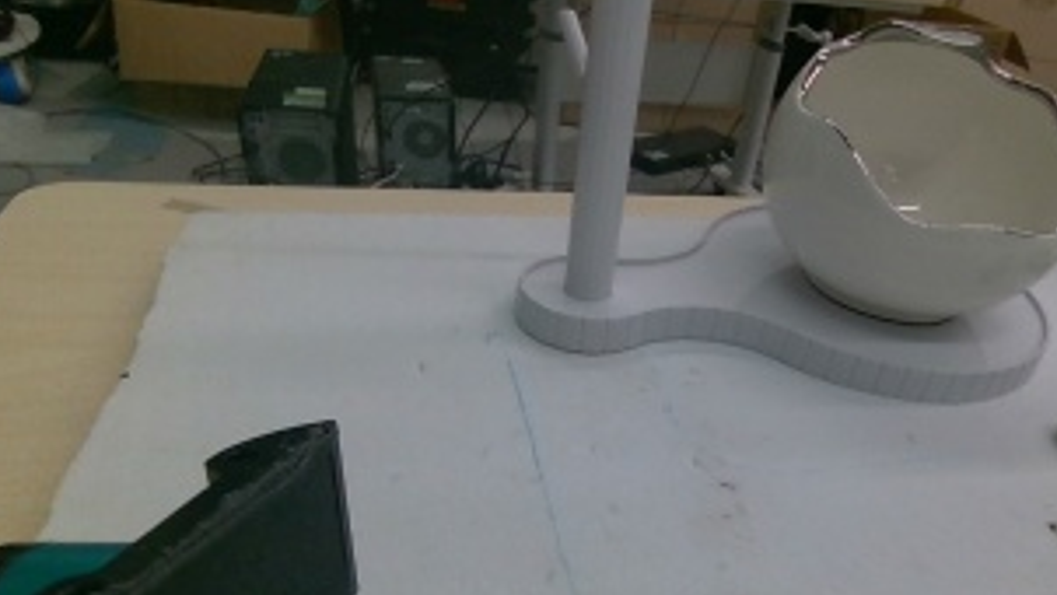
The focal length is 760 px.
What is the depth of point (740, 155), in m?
2.11
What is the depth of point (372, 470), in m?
0.24
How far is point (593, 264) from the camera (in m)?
0.30
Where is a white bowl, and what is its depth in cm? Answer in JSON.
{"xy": [932, 176], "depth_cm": 37.1}
